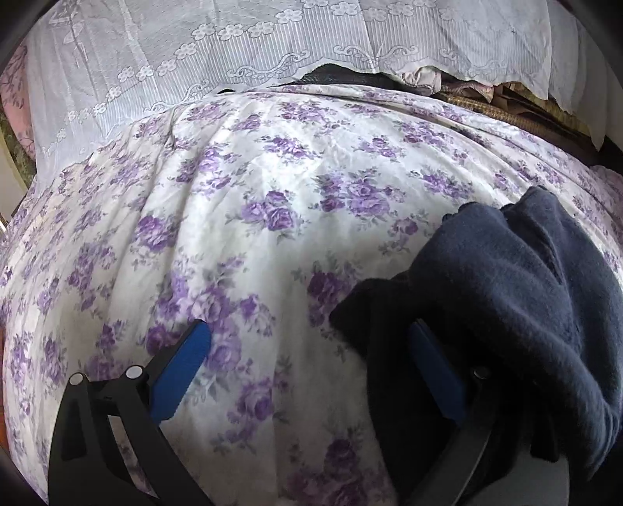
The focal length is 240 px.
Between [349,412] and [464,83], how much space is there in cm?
60.1

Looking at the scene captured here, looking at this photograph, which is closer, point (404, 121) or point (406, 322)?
point (406, 322)

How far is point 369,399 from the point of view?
94 millimetres

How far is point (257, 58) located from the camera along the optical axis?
0.359 metres

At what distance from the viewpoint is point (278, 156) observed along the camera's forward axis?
0.694ft

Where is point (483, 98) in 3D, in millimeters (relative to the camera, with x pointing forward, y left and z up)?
(351, -408, 368)

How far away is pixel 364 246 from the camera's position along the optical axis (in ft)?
0.506

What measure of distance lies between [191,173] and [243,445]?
0.727ft

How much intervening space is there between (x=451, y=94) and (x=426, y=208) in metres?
0.423

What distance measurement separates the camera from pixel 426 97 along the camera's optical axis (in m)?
0.285

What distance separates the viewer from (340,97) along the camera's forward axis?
0.306 m

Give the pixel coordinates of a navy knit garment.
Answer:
(518, 295)

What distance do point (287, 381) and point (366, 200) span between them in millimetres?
144

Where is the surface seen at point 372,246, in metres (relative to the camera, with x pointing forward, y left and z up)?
(0.154, -0.042, 0.006)

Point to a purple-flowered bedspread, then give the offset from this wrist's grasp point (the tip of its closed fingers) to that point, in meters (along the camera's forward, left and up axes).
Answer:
(272, 202), offset (0.037, 0.025, 0.073)

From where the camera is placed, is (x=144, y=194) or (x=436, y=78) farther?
(x=436, y=78)

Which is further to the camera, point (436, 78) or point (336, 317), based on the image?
point (436, 78)

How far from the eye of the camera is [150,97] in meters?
0.377

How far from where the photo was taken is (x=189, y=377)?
0.081 m
